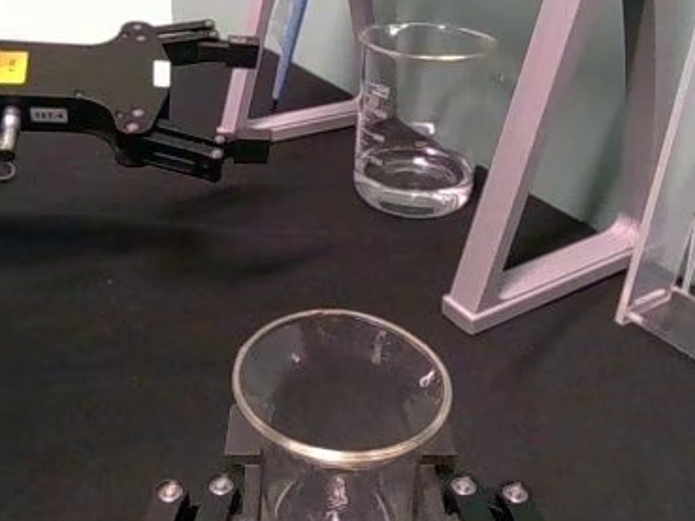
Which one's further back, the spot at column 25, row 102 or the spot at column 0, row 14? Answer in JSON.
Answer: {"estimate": "spot at column 0, row 14"}
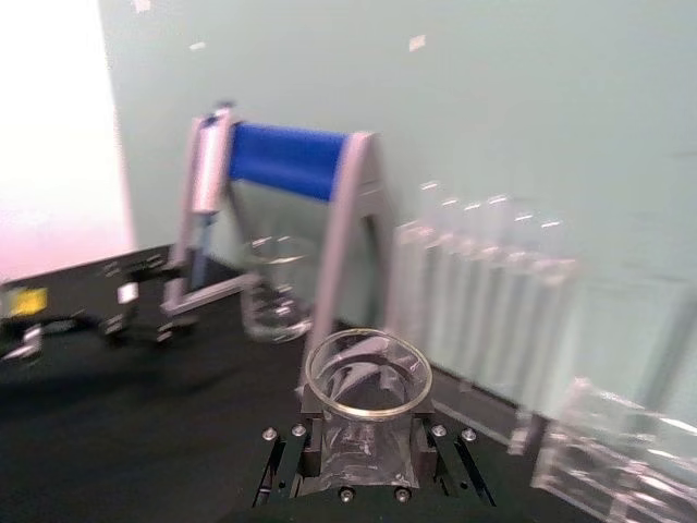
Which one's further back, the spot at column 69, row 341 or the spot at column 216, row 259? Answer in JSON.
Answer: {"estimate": "spot at column 216, row 259"}
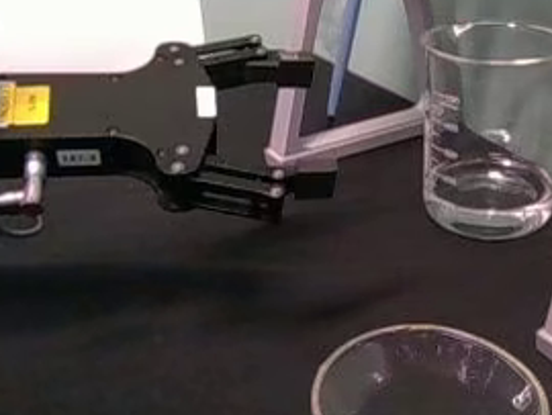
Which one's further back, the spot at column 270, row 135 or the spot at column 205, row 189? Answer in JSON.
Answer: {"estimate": "spot at column 270, row 135"}
